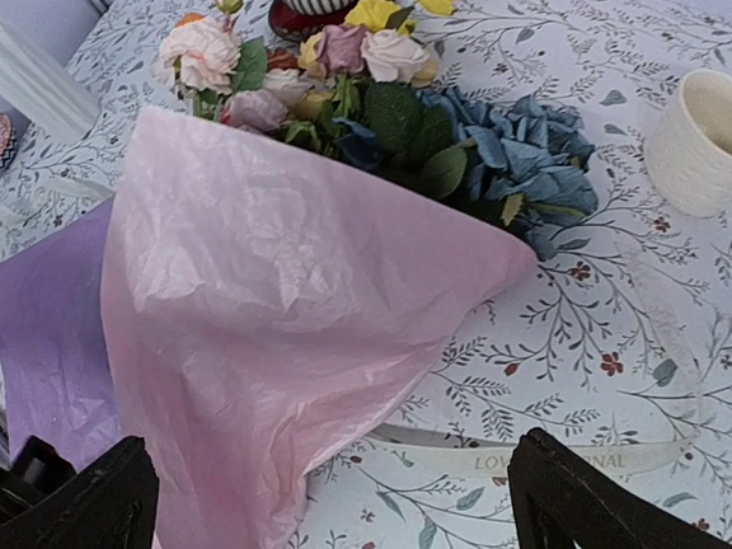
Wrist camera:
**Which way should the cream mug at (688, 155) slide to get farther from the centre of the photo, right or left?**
Right.

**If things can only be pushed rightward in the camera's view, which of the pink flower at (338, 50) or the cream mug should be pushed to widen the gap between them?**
The cream mug.

